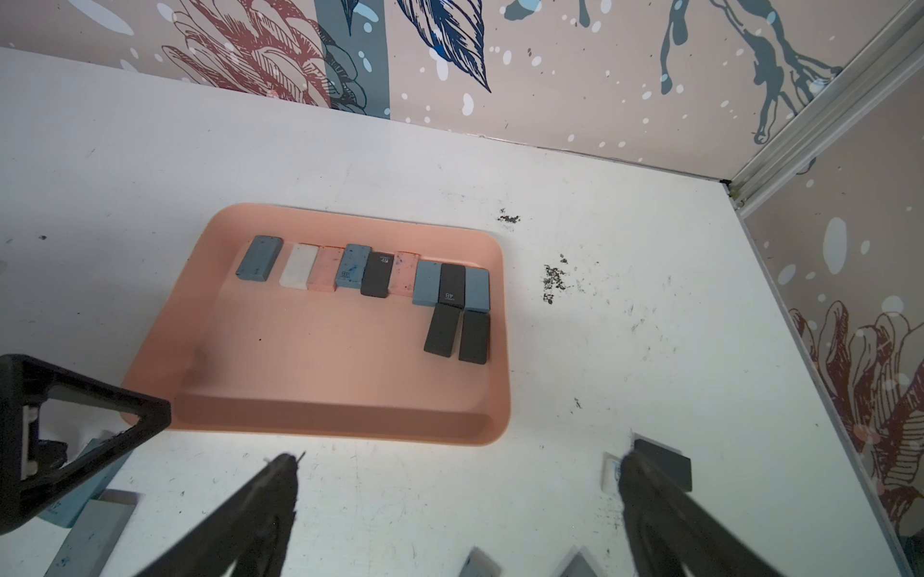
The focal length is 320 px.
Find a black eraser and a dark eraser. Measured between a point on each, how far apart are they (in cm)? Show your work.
Black eraser: at (476, 321), depth: about 31.0 cm
Dark eraser: at (377, 277), depth: about 31.7 cm
Offset in the image plane: about 10.4 cm
Depth offset = 31.7 - 31.0 = 0.7 cm
Distance = sqrt(offset in the image plane^2 + depth offset^2) = sqrt(10.4^2 + 0.7^2) = 10.4 cm
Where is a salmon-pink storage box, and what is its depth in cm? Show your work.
Position in the image: (264, 357)
Edges: (314, 434), (326, 213)
Apparent size = sqrt((326 - 314)^2 + (434 - 213)^2) = 221 px
Actual size: about 18.6 cm
Distance = focal length * actual size / apparent size = 320 * 18.6 / 221 = 26.9 cm
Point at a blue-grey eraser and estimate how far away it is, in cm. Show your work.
Position in the image: (264, 249)
Edges: (249, 280), (269, 236)
Apparent size = sqrt((269 - 249)^2 + (280 - 236)^2) = 48 px
Actual size: about 4.6 cm
Distance = focal length * actual size / apparent size = 320 * 4.6 / 48 = 30.7 cm
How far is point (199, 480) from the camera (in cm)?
23.1
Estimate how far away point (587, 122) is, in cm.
47.7
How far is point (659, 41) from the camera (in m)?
0.39
